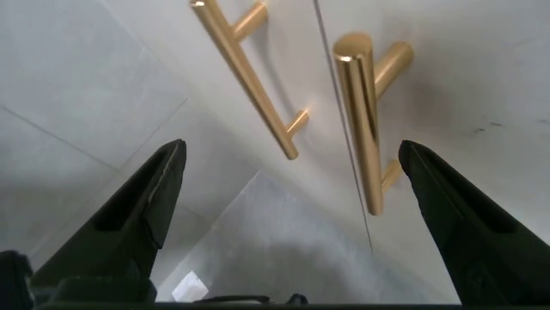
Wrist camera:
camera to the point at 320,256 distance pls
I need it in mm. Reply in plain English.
Relative to the camera, the point at 320,256 sits at a depth of 769 mm.
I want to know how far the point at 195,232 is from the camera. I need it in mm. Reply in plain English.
From the lens, the point at 195,232 is about 864 mm away.
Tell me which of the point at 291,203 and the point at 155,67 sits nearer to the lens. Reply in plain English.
Comparing the point at 291,203 with the point at 155,67, the nearer to the camera is the point at 155,67.
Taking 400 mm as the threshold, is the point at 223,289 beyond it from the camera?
yes
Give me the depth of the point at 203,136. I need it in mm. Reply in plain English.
The distance between the lens and the point at 203,136 is 725 mm.
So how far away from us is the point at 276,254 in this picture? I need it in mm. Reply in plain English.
Relative to the camera, the point at 276,254 sits at a depth of 812 mm.
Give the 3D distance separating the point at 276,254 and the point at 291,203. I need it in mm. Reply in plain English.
The distance from the point at 276,254 to the point at 291,203 is 157 mm.
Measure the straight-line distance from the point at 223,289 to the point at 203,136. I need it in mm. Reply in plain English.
Straight-line distance, the point at 223,289 to the point at 203,136: 455 mm.
